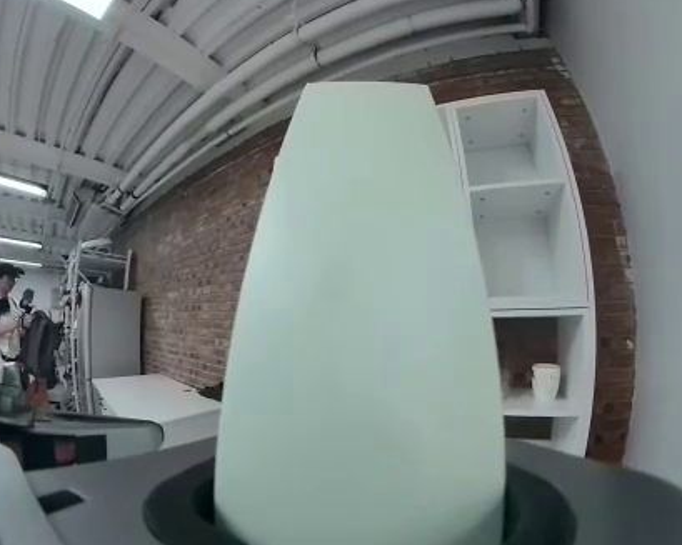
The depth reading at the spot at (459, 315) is 7 cm.
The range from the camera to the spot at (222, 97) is 154 cm.
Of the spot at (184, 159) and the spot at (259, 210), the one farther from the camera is the spot at (184, 159).
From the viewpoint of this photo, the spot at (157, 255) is 219 cm away.
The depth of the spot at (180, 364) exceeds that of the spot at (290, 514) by 166 cm.
